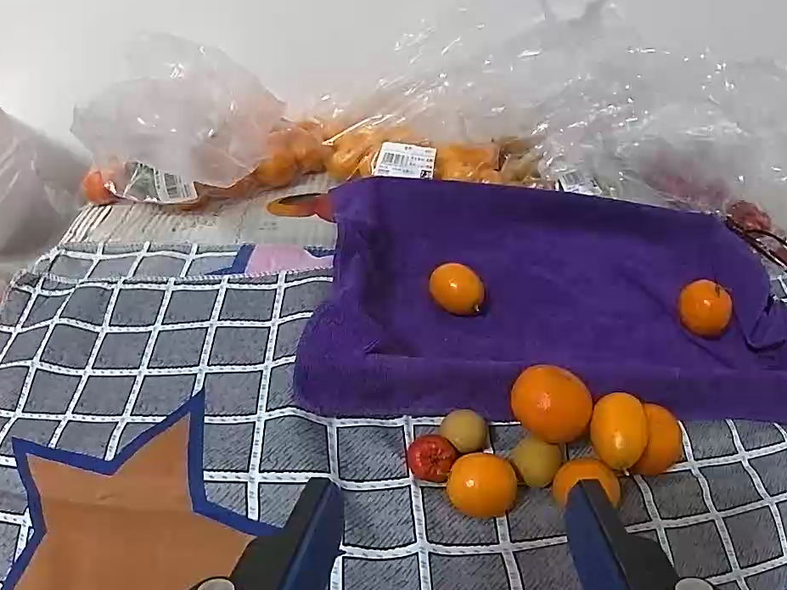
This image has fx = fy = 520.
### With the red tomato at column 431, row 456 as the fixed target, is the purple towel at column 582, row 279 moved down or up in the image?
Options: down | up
down

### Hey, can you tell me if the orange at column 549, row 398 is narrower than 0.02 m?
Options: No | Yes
No

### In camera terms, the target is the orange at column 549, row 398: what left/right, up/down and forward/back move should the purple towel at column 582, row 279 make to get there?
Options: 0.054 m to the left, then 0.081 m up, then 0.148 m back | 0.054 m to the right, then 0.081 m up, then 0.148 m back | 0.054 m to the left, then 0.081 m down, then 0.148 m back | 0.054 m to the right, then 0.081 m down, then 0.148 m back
0.054 m to the left, then 0.081 m down, then 0.148 m back

